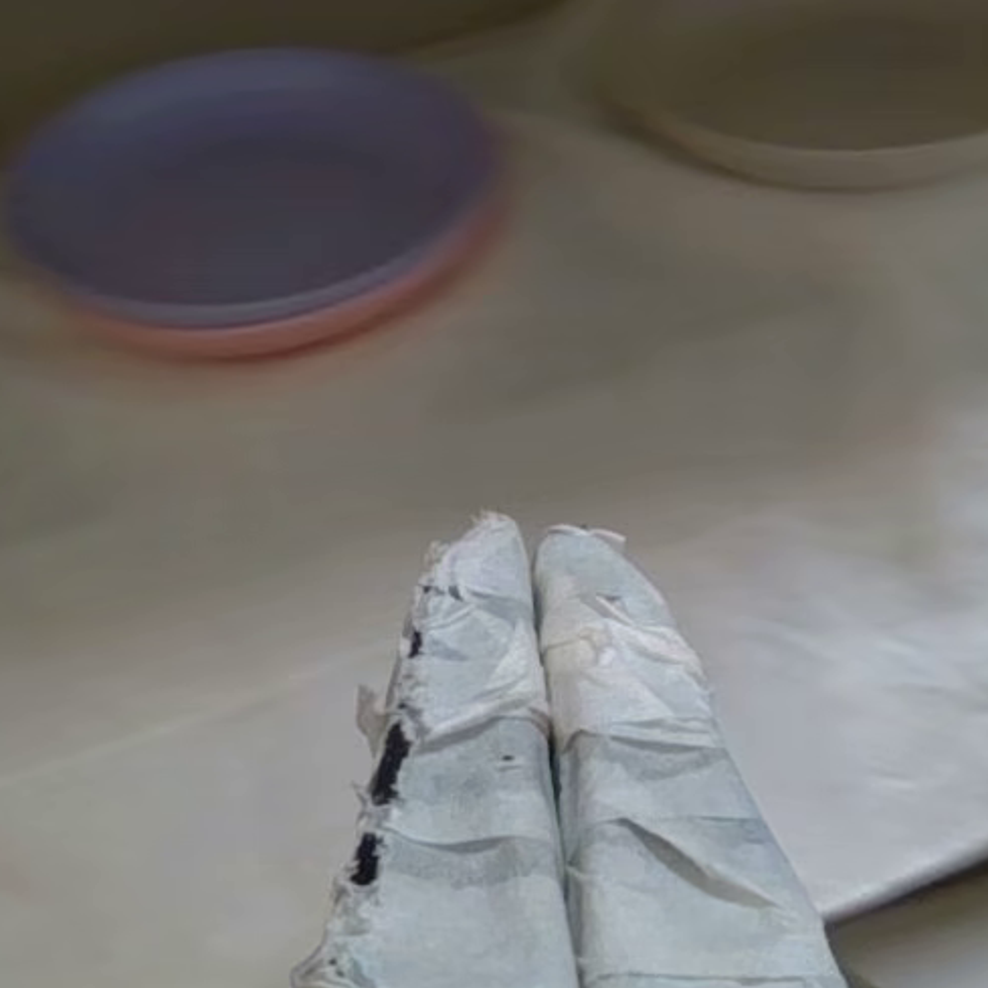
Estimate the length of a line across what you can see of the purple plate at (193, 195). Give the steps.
Real size ~ 20.0 cm
Opposite edges: (8, 230), (493, 141)
Size in the image = sqrt((493 - 8)**2 + (230 - 141)**2) = 493 px
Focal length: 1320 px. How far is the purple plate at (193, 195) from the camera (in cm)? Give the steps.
Depth = focal length * real size / size in the image = 1320 * 20.0 / 493 = 53.5 cm
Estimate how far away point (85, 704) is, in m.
0.454
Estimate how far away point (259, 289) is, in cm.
51.9
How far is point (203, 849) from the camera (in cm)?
45.6
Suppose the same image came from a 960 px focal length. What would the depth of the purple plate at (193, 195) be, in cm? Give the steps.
Depth = focal length * real size / size in the image = 960 * 20.0 / 493 = 38.9 cm
